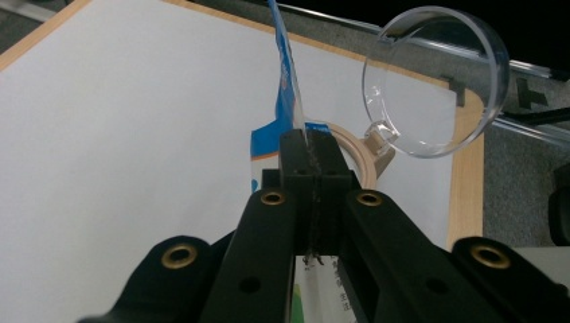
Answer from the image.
Looking at this photo, what's the depth of the point at [254, 209]?
(A) 7.5 cm (B) 5.1 cm
Answer:
A
How far back from the lens is the point at [480, 307]?
(A) 4.7 cm (B) 8.4 cm
Answer:
A
How far off is the point at [231, 115] from whoever took this picture?
(A) 32.2 cm (B) 16.4 cm (C) 63.1 cm (D) 123.9 cm
Answer:
A
Distance between the point at [231, 115] and the point at [352, 237] please
(A) 18.2 cm (B) 26.9 cm (C) 39.8 cm (D) 12.3 cm
Answer:
B
From the camera's point of view, which is nearer: the point at [84, 144] or the point at [539, 181]?
(A) the point at [539, 181] (B) the point at [84, 144]
Answer:
B
the point at [352, 237] further from lens than the point at [20, 135]
(A) No (B) Yes
Answer:
A
How much distance lies between the point at [84, 144] and the point at [539, 181], point to point?
(A) 286.6 cm (B) 134.4 cm (C) 29.6 cm (D) 63.0 cm
Answer:
B
Measure how far the point at [20, 135] and the point at [480, 307] are from each other.
(A) 38.6 cm (B) 81.9 cm (C) 173.7 cm
Answer:
A
